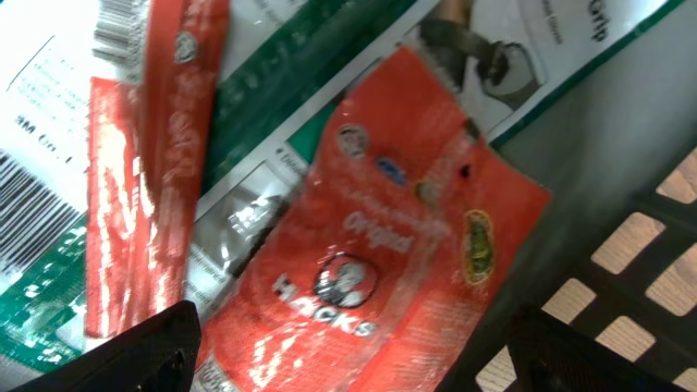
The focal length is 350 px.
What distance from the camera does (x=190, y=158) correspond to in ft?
0.34

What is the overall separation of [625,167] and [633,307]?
0.06 metres

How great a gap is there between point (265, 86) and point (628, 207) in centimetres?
15.2

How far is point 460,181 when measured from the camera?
0.373 feet

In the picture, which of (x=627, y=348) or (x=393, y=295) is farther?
(x=627, y=348)

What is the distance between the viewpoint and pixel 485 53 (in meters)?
0.12

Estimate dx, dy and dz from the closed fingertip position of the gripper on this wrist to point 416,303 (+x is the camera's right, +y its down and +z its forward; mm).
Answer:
(21, -1, 14)

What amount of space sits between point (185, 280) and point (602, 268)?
162mm

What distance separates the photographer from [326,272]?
10.0 cm

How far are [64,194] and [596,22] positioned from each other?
181 mm

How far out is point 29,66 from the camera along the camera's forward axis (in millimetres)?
94

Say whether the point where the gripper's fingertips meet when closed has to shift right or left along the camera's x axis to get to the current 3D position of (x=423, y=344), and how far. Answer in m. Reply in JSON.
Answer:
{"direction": "right", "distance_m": 0.024}

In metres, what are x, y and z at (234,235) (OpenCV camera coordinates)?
(-0.039, 0.013, 0.119)

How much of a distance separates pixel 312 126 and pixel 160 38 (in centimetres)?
4.6

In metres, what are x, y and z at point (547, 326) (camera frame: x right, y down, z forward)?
(0.044, 0.029, 0.078)

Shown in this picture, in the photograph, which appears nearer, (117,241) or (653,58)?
(117,241)

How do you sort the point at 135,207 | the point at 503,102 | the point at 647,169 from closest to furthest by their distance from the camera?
1. the point at 135,207
2. the point at 503,102
3. the point at 647,169

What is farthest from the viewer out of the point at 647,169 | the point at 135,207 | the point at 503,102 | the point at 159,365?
the point at 647,169

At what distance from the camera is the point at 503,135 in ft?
0.43

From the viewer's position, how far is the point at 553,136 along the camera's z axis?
135 millimetres

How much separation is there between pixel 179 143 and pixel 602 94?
151 mm

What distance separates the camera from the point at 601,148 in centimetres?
14.1

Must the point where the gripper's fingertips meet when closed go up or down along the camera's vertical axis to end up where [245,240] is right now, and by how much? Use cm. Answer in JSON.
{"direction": "up", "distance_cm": 1.9}

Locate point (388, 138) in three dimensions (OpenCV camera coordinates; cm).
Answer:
(1.1, -1.7, 10.2)

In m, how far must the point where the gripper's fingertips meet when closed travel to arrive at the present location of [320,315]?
0.01

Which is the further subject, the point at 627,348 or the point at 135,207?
the point at 627,348

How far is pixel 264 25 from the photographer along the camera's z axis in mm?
99
